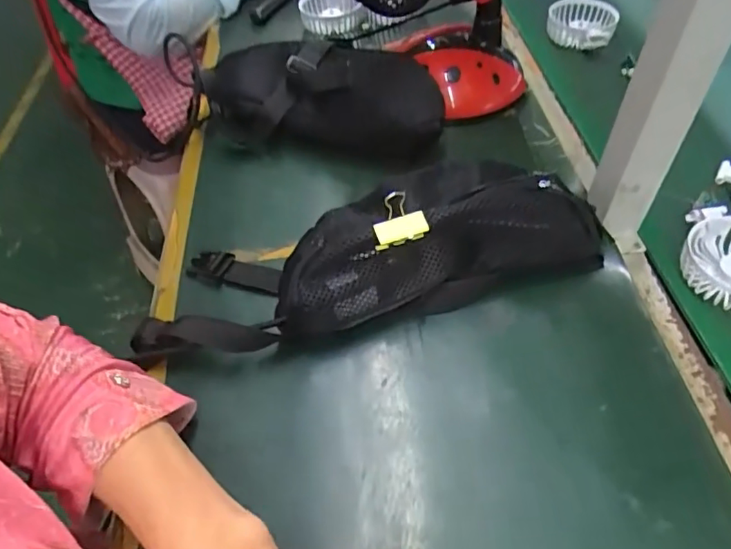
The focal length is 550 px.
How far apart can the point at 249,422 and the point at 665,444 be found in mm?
294

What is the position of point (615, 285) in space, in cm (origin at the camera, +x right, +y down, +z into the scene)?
(21.0, 0.9, 45.9)

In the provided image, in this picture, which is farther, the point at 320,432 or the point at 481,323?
the point at 481,323

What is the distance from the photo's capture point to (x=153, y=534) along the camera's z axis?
11.55 inches

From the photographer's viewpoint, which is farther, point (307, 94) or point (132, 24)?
point (132, 24)

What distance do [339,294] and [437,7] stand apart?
0.385 metres

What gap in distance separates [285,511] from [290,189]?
326 millimetres

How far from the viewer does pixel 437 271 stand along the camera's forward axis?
1.446 feet

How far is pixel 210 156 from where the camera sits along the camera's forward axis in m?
0.602

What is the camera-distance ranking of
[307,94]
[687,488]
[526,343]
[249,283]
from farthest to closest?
1. [307,94]
2. [249,283]
3. [526,343]
4. [687,488]

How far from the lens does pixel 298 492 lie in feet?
1.223

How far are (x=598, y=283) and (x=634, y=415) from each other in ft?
0.382

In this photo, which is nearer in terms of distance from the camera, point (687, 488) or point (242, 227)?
point (687, 488)

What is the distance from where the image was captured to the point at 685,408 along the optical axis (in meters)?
0.392

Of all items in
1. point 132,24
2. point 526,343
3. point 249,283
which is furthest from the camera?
point 132,24

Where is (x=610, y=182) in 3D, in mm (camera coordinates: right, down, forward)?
(206, -78, 459)

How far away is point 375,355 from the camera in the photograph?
0.434m

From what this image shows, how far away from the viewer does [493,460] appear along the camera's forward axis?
1.226 ft

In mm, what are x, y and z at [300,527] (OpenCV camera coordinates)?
(-42, 165, 355)

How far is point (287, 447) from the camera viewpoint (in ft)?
1.297

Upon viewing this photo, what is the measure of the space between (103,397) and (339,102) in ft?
1.192

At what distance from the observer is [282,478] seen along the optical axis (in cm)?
38.0

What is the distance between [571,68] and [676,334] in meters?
0.457
